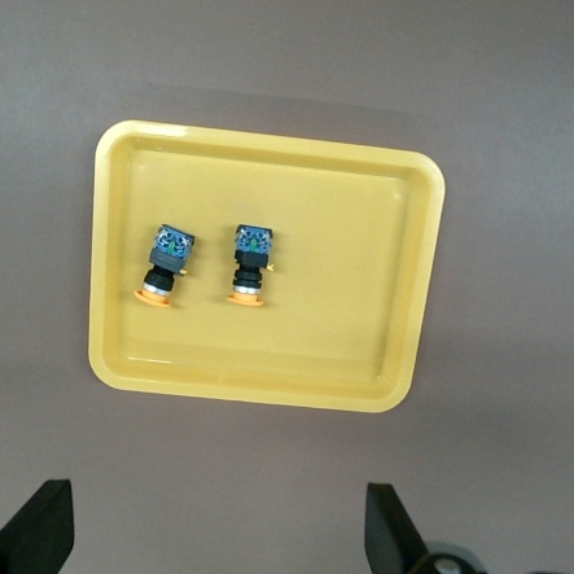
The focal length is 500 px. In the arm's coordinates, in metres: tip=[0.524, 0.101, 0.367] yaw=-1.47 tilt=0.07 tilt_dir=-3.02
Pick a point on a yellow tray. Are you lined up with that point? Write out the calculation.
Yellow tray: at (351, 210)
Going straight down, the gripper lands at: (244, 304)
Error right in the image ≈ 0.111 m
Error up in the image ≈ 0.096 m
Image right, in the arm's axes = (cos(yaw), sin(yaw)) = (cos(-1.47), sin(-1.47)) = (0.101, -0.995)
Image up, in the arm's axes = (-sin(yaw), cos(yaw)) = (0.995, 0.101)
Move = error right × image right + error up × image up = 0.111 × (0.101, -0.995) + 0.096 × (0.995, 0.101) = (0.107, -0.101) m
Goal = tip + move = (0.524, 0.101) + (0.107, -0.101) = (0.631, 0.000) m
Length of the move = √(0.107² + (-0.101)²) = 0.147 m
Lined up (within 0.02 m)? 0.147 ≥ 0.02, so no
